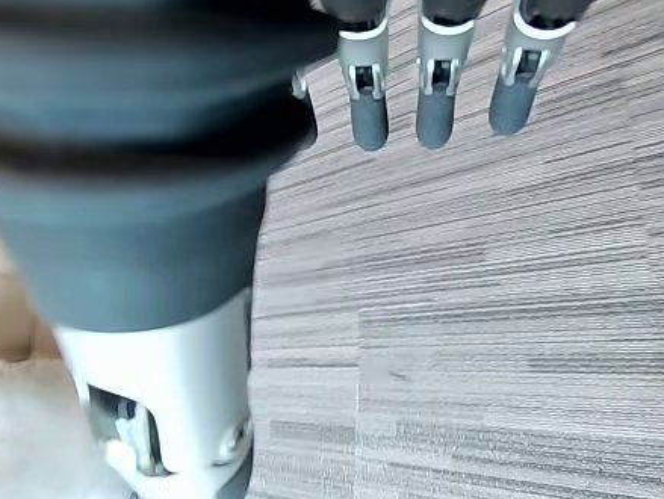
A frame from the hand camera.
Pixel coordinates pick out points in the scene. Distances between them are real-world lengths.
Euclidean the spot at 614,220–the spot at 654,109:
6.0 inches
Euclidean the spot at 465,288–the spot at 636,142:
11.6 inches
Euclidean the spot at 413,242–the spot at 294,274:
10.8 inches
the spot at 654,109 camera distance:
24.0 inches
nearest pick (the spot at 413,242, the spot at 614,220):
The spot at 614,220
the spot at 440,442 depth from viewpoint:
27.6 inches
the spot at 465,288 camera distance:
28.4 inches
